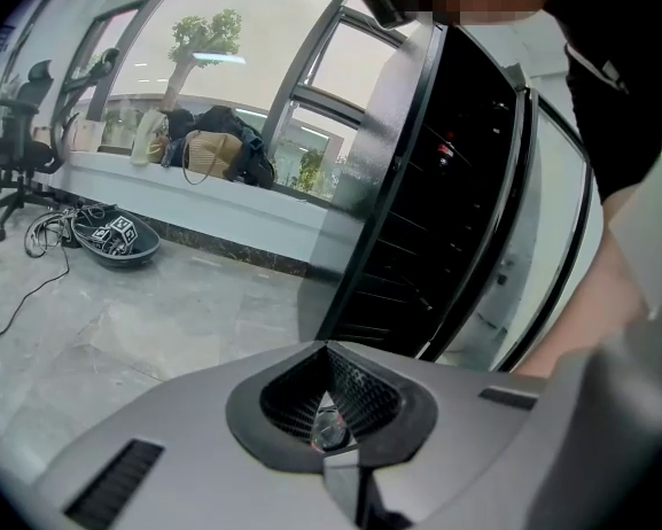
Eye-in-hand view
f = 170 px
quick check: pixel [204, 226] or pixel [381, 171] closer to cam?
pixel [381, 171]
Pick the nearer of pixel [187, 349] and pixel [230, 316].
pixel [187, 349]
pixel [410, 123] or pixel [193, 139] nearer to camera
pixel [410, 123]
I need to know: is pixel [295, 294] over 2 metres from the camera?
no
